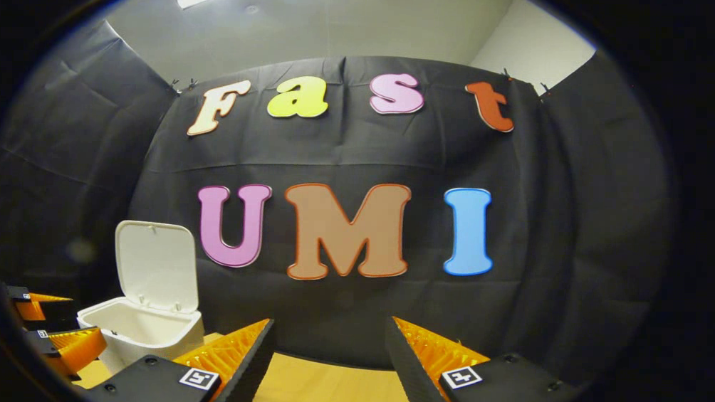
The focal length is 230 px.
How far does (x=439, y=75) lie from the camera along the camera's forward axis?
2.810ft

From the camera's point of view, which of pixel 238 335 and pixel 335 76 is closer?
pixel 238 335

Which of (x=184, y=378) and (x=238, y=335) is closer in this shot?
(x=184, y=378)

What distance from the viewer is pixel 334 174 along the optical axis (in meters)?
0.702

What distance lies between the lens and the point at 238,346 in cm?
8.9

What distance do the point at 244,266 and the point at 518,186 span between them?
0.968 metres

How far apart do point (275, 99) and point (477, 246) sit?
91.0 centimetres

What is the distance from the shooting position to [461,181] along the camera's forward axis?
0.694 metres

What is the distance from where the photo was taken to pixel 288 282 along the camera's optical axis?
62.5cm

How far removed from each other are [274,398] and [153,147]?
1212 mm

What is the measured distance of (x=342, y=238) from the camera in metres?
0.643

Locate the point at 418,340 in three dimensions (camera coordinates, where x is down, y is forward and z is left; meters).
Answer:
(0.086, 0.108, -0.038)

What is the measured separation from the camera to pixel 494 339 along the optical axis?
53.7cm

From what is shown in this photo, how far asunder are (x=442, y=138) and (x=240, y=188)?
2.268 ft

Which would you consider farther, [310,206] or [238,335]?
[310,206]

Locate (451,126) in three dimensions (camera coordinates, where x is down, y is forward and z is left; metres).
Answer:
(-0.306, 0.743, -0.333)

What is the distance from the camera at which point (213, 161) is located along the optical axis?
721mm
